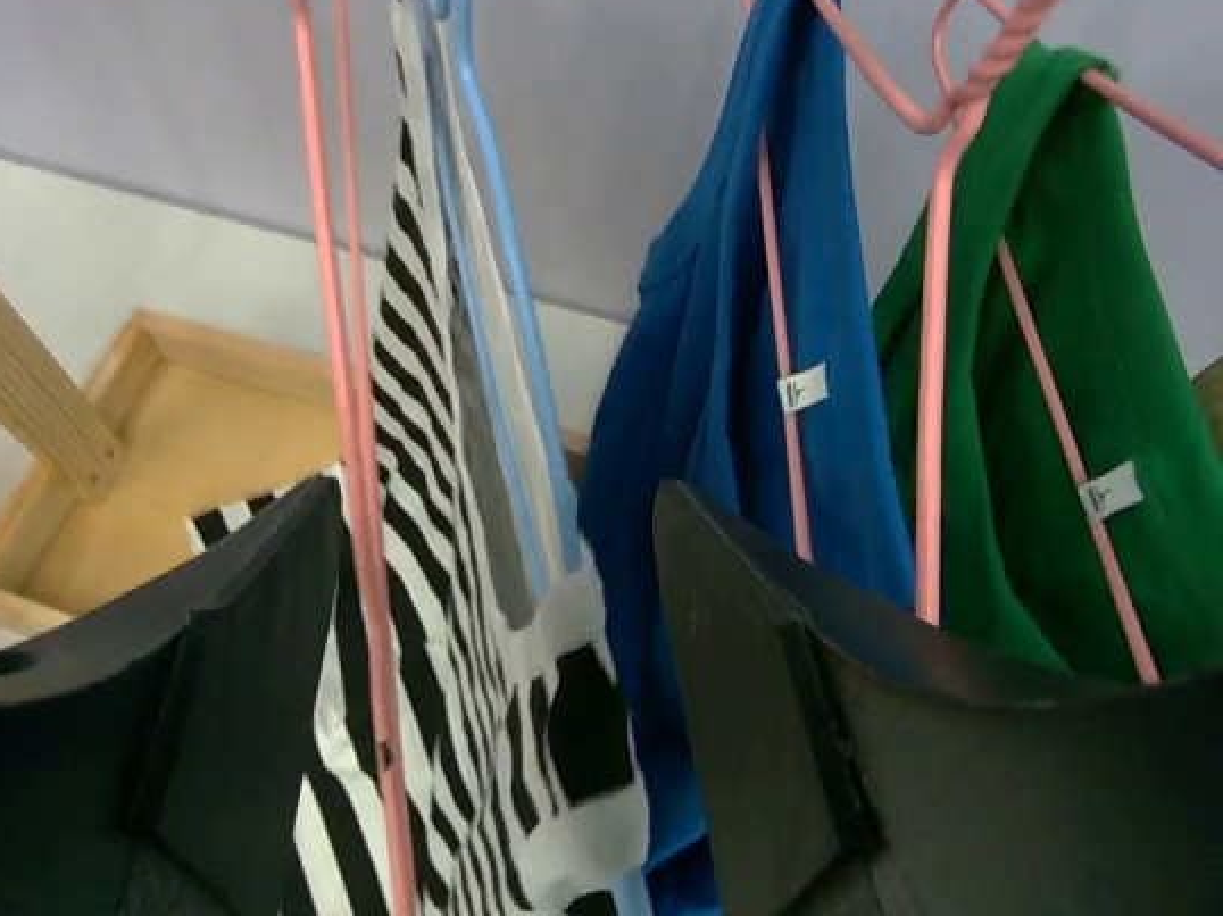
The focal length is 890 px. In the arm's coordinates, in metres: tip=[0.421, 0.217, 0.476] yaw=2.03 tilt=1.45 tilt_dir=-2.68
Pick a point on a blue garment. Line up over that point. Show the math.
Blue garment: at (664, 380)
Going straight down, the gripper lands at: (497, 829)
Gap right in the image ≈ 0.084 m
Gap up in the image ≈ 0.177 m
Image right, in the arm's axes = (cos(yaw), sin(yaw)) = (cos(2.03), sin(2.03)) = (-0.443, 0.896)
Image up, in the arm's axes = (-sin(yaw), cos(yaw)) = (-0.896, -0.443)
Move = gap right × image right + gap up × image up = 0.084 × (-0.443, 0.896) + 0.177 × (-0.896, -0.443) = (-0.196, -0.003) m
Goal = tip + move = (0.421, 0.217) + (-0.196, -0.003) = (0.225, 0.214) m
Distance to move = √((-0.196)² + (-0.003)²) = 0.196 m
Lined up to begin with (within 0.02 m)? 0.196 ≥ 0.02, so no
